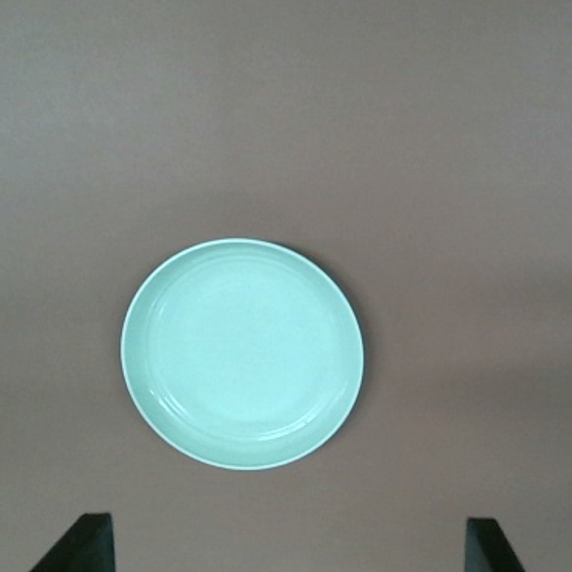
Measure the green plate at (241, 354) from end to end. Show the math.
Physical size ≈ 20.0 cm
Edges: (121, 354), (364, 354)
Apparent size = 364 − 121 = 243 px
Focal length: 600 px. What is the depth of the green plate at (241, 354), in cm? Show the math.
Depth = focal length × physical size ÷ apparent size = 600 × 20.0 ÷ 243 = 49.4 cm
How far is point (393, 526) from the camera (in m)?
0.55
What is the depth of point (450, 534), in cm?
54.9
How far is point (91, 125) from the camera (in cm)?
47.3
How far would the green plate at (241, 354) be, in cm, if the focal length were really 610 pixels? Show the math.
Depth = focal length × physical size ÷ apparent size = 610 × 20.0 ÷ 243 = 50.2 cm
